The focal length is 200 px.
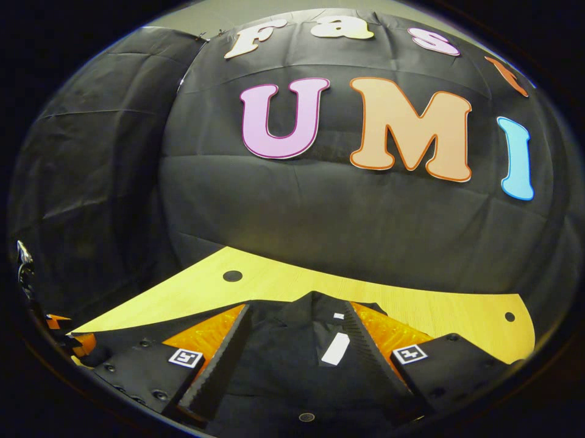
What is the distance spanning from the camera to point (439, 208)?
436 mm

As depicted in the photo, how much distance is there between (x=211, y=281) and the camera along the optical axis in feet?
1.58

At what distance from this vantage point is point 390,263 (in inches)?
20.51

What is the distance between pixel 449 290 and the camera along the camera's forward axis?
1.485 feet

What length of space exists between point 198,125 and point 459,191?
90.3 cm

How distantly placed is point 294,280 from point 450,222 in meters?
0.47

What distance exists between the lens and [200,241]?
2.534 ft

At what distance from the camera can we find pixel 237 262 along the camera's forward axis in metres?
0.60

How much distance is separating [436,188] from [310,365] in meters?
0.54

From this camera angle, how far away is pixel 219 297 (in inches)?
16.42

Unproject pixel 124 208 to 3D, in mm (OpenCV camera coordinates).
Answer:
(-731, -79, 641)

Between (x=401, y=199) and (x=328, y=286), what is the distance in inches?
12.84

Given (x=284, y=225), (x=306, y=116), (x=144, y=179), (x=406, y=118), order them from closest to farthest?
(x=406, y=118), (x=306, y=116), (x=284, y=225), (x=144, y=179)

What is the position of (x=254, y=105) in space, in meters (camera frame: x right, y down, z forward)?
(-0.121, -0.421, 0.546)

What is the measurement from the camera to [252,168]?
1.970 ft

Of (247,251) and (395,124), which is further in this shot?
(247,251)

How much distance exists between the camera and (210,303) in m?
0.39

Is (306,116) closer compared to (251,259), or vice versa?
(306,116)

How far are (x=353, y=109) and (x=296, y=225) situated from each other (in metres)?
0.42

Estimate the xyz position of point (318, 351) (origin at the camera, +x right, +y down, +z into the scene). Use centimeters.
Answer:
(4.5, 25.4, 27.0)

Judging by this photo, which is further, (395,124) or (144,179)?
(144,179)

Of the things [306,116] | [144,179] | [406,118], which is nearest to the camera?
[406,118]

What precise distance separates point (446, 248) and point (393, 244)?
0.561 ft
